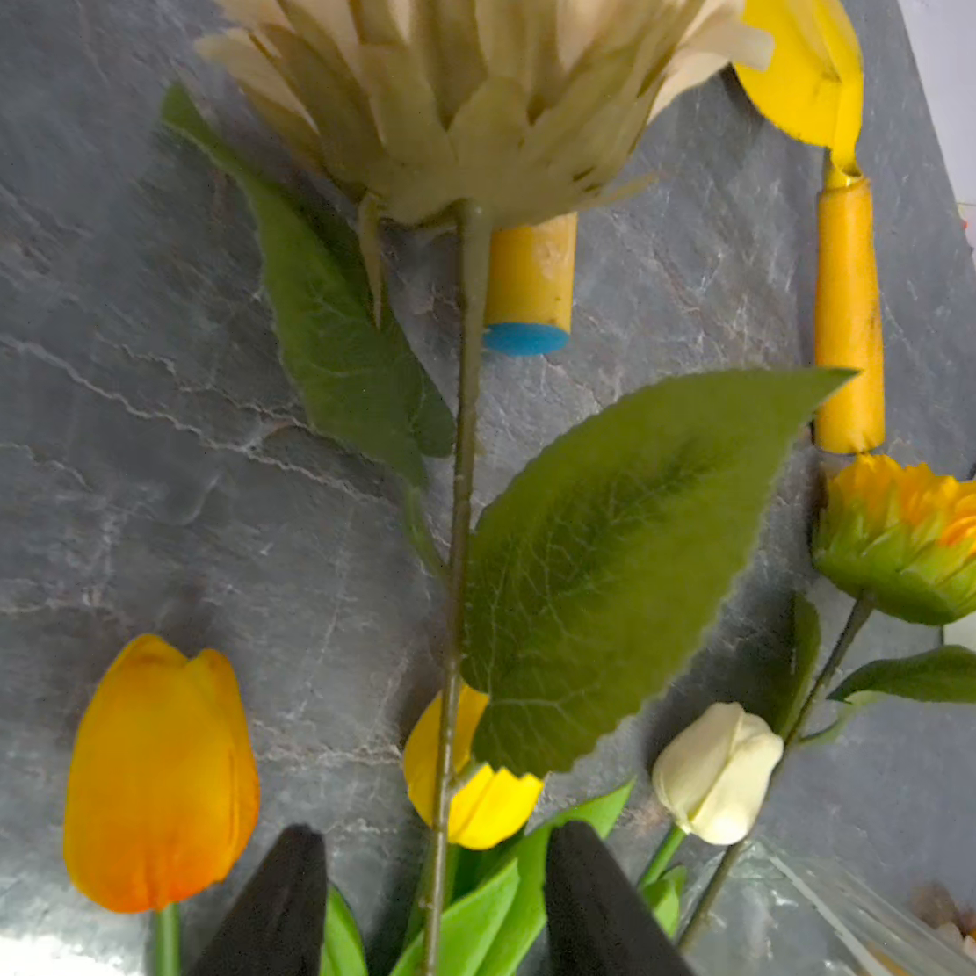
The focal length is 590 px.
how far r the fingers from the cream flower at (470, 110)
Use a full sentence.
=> The gap between the jaw tips and the cream flower at (470, 110) is about 10.8 cm.
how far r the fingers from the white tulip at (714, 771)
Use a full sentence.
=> The gap between the jaw tips and the white tulip at (714, 771) is about 14.7 cm.
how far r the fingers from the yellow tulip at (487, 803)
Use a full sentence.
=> The gap between the jaw tips and the yellow tulip at (487, 803) is about 5.0 cm.
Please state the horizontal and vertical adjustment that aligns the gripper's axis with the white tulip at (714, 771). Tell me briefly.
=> Go 9.8 cm to the right and 7.4 cm down.
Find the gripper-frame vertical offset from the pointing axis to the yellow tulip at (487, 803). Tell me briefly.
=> Move the gripper 3.2 cm down.
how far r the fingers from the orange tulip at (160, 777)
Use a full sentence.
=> The gap between the jaw tips and the orange tulip at (160, 777) is about 4.8 cm.
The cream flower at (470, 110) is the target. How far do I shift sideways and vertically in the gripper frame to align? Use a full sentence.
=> It's 0.7 cm to the right and 9.9 cm up in the gripper's frame.
